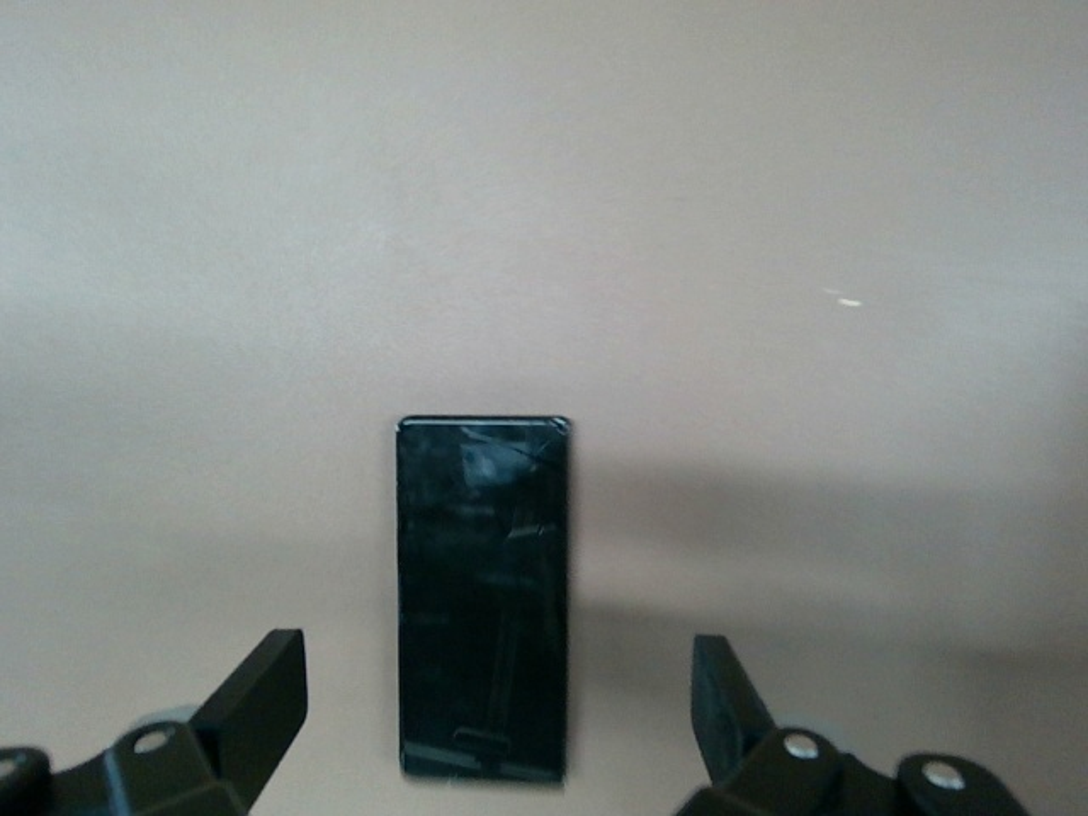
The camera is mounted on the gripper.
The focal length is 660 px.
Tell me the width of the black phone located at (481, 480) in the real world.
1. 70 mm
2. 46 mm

1

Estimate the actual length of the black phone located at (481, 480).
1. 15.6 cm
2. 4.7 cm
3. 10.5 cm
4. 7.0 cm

1

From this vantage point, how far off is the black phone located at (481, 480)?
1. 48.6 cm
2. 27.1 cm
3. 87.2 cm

2

